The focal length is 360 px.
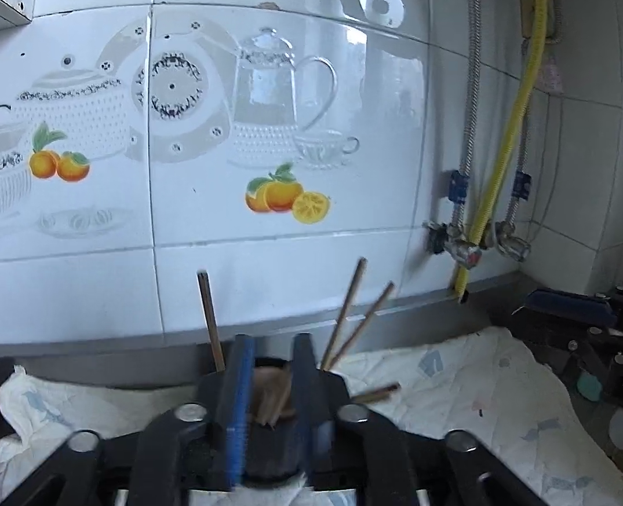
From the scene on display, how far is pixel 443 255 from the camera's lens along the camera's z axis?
52.9cm

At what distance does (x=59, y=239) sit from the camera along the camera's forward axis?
11.71 inches

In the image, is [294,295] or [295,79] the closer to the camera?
[295,79]

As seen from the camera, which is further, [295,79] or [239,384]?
[295,79]

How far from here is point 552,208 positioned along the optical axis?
0.56 m

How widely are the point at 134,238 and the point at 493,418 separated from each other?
523 mm

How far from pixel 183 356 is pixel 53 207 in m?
0.22

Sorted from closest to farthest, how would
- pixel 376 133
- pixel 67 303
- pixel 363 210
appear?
pixel 67 303 < pixel 376 133 < pixel 363 210

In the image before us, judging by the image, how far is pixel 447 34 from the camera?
0.39m

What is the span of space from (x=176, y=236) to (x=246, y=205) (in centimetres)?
8.1

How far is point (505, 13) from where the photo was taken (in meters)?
0.42

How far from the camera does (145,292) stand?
0.36 metres

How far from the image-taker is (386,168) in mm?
428

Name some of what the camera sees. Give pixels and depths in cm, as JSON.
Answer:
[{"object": "yellow hose", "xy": [512, 135], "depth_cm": 41.7}, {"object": "cup", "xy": [272, 462], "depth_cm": 31.3}]

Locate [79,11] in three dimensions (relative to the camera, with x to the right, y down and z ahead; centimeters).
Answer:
(-21.0, -23.0, 22.3)

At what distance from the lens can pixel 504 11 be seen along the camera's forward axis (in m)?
0.41

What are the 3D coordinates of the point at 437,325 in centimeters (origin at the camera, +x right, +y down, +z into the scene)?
(20.5, 11.6, 54.2)

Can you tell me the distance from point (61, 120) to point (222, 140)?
0.17 meters
